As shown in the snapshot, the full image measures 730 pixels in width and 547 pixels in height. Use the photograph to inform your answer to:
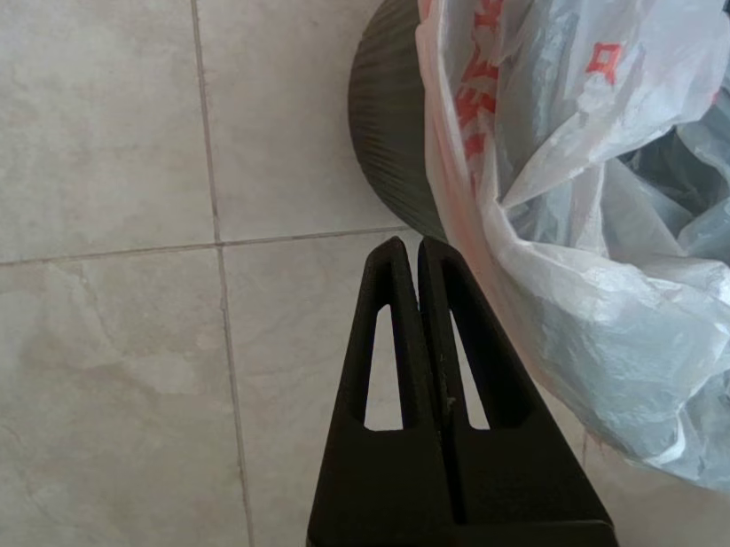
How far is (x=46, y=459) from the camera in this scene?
405 mm

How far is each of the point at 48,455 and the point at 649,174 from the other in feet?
1.411

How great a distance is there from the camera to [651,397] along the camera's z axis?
15.3cm

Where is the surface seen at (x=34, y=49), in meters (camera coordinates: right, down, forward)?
(-0.196, -0.133, 0.339)

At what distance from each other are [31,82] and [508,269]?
0.332 meters

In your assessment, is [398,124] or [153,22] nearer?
[398,124]

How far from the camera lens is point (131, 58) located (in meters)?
0.353

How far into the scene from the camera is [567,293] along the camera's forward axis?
0.134m

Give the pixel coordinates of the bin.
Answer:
[392, 151]

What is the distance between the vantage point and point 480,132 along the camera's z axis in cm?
14.4

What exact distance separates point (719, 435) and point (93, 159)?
358 millimetres

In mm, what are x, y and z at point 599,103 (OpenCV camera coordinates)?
(50, -37, 124)

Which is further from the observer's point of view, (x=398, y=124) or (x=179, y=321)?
(x=179, y=321)

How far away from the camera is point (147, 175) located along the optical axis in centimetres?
37.2

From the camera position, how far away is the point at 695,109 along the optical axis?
0.132 meters

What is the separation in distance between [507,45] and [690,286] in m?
0.086

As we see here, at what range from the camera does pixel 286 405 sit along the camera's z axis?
443 millimetres

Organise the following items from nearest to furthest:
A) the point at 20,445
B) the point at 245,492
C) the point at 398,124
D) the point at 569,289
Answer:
the point at 569,289
the point at 398,124
the point at 20,445
the point at 245,492
